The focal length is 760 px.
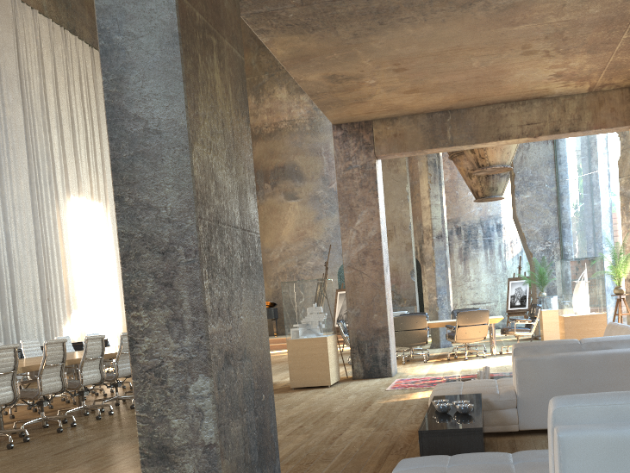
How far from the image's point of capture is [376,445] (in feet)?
19.1

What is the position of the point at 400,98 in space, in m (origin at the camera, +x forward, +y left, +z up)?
(10.58, -1.16, 1.83)

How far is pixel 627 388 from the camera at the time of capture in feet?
18.3

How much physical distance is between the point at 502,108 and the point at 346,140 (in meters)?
2.31

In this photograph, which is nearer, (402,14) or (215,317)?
(215,317)

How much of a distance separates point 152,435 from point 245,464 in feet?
1.95

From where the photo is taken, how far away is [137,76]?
4045 millimetres

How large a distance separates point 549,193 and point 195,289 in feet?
48.0

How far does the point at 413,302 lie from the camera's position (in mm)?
18183

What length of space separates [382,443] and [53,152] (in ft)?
49.7

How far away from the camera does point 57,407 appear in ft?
36.2

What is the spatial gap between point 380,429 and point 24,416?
5.78 metres

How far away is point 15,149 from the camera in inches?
686

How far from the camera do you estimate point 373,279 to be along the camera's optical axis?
11440mm

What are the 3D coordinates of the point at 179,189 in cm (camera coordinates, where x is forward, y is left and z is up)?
(396, 68, 23)

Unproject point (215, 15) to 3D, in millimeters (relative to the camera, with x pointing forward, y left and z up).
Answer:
(4611, 567, 1242)

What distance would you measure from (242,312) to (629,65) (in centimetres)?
738

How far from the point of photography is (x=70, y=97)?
20.2m

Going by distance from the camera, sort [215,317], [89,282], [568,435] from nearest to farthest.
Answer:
[568,435] → [215,317] → [89,282]

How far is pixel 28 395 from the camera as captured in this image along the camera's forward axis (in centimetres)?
828

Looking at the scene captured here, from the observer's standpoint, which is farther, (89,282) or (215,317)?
(89,282)

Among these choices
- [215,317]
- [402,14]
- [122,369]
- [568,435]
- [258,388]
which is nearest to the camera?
[568,435]

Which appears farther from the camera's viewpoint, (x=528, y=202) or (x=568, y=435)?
(x=528, y=202)
